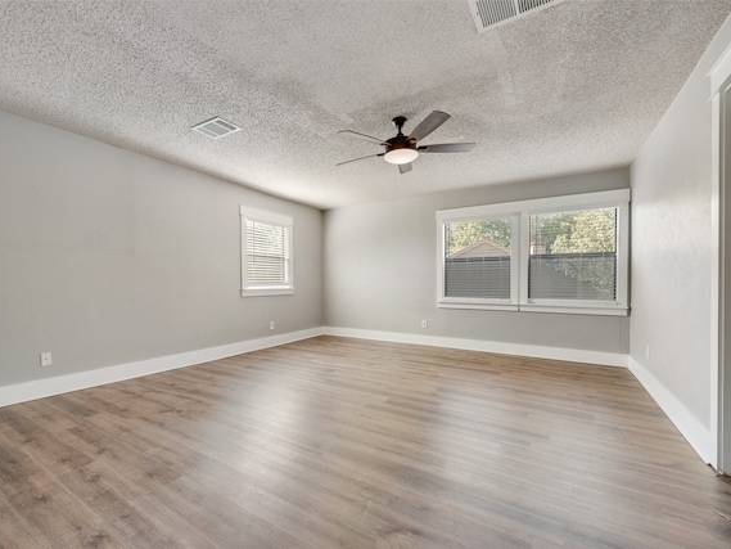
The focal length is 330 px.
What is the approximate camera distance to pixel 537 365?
13.7 feet

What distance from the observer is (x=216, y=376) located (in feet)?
12.3

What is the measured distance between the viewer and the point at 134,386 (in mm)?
3369

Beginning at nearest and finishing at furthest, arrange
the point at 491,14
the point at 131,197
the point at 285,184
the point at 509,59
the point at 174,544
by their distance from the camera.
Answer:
1. the point at 174,544
2. the point at 491,14
3. the point at 509,59
4. the point at 131,197
5. the point at 285,184

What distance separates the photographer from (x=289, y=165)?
401 centimetres

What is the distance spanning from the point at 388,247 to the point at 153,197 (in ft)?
11.9

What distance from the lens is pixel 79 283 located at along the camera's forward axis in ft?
10.7

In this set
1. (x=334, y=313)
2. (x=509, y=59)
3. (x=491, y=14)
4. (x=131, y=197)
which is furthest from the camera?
(x=334, y=313)

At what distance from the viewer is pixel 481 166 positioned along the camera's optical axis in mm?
4120

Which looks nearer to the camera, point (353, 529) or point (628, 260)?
point (353, 529)

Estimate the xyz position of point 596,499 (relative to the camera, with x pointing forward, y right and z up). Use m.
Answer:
(1.65, 1.16, -1.13)

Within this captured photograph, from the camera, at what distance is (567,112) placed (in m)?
2.83

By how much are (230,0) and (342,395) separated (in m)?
2.99

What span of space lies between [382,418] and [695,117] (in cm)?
307

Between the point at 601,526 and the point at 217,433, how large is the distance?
229 cm

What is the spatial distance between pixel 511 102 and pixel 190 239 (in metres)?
3.98

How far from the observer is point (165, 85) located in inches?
94.5

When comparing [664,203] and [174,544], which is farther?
[664,203]

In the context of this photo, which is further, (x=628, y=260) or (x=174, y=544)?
(x=628, y=260)

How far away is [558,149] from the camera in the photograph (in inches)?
143

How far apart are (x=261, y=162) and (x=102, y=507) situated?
11.3 feet

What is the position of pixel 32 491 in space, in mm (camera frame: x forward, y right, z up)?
(1673, -1739, -1134)

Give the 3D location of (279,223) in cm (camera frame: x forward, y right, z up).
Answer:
(562, -150, 89)
